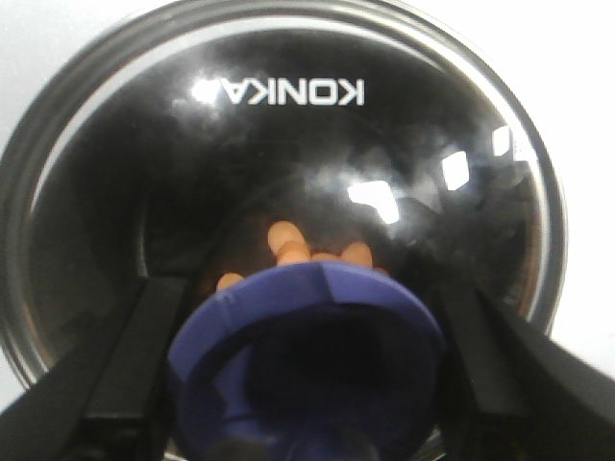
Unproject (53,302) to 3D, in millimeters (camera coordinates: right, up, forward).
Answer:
(-79, -29, 147)

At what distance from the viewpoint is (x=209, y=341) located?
85 mm

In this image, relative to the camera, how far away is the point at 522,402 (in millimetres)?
78

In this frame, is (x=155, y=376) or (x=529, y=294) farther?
(x=529, y=294)

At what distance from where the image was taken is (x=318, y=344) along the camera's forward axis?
0.294ft

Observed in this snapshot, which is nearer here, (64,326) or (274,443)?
(274,443)

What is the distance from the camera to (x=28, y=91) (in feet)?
0.745

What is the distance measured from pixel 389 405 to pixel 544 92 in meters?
0.197

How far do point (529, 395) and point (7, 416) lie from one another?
0.264 ft

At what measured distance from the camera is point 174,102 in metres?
0.142

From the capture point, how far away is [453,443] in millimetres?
87

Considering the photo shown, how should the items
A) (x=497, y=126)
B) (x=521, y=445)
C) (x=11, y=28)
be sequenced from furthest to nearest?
(x=11, y=28) > (x=497, y=126) > (x=521, y=445)

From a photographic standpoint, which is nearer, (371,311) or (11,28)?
(371,311)

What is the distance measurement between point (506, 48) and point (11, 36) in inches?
9.26

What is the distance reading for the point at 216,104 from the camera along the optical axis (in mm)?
143

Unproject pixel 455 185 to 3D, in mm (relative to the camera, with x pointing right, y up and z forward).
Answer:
(46, 7, 148)

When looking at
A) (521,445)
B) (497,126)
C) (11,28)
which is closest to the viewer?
(521,445)

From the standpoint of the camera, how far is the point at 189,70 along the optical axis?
14.0cm

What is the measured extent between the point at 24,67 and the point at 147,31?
0.406 feet

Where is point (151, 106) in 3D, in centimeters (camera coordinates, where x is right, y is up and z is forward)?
(-4.7, 3.1, 14.2)

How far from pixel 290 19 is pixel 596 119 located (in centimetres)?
17.8

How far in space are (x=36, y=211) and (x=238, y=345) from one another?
0.304 feet

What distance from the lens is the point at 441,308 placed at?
10.0cm
